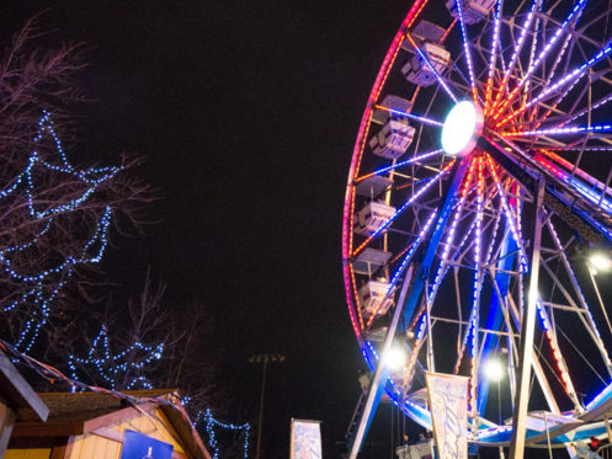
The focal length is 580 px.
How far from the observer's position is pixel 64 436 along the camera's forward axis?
24.2 ft

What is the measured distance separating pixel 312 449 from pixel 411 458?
6.42 metres

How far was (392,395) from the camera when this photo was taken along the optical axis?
17.5 m

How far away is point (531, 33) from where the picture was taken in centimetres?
1276

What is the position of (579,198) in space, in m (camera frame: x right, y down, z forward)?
(4.68, -0.52, 9.30)

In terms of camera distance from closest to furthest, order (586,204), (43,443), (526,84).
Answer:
1. (43,443)
2. (586,204)
3. (526,84)

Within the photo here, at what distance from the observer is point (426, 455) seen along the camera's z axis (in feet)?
53.2

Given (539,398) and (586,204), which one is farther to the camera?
(539,398)

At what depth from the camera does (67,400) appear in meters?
9.12

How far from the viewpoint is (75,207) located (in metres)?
12.4

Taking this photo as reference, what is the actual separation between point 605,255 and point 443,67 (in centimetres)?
814

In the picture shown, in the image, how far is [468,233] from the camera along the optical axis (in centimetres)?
1445

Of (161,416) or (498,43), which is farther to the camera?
(498,43)

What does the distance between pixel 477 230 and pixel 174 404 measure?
315 inches

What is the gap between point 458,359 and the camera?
14.7 m

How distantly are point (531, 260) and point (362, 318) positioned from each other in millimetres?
9290

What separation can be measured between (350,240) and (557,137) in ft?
24.6

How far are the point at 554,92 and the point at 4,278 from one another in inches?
488

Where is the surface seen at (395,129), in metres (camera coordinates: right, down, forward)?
(2.62, -2.85, 15.97)

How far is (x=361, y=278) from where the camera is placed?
17.4 meters

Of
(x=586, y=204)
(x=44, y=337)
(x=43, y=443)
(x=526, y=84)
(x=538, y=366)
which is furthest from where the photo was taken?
(x=44, y=337)

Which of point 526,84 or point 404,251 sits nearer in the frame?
point 526,84

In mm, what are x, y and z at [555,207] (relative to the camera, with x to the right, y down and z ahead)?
(4425, -389, 9667)
